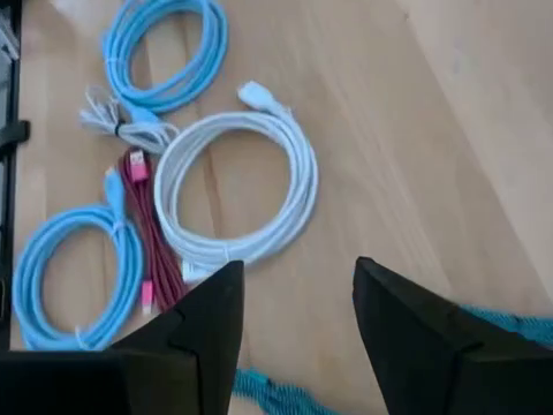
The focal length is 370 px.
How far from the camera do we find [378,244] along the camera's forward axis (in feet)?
0.843

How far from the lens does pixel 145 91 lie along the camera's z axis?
34.6 cm

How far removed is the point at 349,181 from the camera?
277 mm

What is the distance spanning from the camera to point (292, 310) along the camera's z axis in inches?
10.29

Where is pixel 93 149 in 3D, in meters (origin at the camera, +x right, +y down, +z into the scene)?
(-0.185, -0.059, 0.369)

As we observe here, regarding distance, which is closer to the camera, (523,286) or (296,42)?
(523,286)

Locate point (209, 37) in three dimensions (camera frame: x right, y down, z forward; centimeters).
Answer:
(-6.2, -15.5, 33.8)

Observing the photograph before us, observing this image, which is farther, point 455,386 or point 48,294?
point 48,294

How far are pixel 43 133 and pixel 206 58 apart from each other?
0.213 m

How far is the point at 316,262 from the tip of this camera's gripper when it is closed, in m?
0.160

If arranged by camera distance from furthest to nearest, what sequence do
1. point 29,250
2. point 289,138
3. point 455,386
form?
point 29,250
point 289,138
point 455,386

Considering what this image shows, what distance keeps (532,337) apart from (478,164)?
0.109 metres

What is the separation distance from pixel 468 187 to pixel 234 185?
17.0 centimetres

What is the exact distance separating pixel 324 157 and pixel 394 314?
0.218 metres

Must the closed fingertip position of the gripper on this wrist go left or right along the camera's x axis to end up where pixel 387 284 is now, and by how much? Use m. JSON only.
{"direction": "right", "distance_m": 0.020}

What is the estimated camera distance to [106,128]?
349 millimetres

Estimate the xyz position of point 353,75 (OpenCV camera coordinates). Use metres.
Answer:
(0.061, -0.106, 0.302)

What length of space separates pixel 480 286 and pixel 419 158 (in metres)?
0.093

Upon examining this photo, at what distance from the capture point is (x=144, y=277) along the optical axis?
0.298 m

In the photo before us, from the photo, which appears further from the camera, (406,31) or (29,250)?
(29,250)

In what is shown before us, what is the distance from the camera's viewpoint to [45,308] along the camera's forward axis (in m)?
0.329

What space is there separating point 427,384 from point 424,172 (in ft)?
0.707

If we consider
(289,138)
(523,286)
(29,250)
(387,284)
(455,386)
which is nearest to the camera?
(455,386)

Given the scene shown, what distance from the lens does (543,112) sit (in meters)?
0.250

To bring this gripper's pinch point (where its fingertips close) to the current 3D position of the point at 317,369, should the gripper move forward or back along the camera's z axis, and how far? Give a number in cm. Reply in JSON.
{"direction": "forward", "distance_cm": 13.5}

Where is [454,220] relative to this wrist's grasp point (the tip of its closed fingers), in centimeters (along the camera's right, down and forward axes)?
(11.0, -1.1, 13.8)

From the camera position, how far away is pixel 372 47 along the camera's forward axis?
0.304m
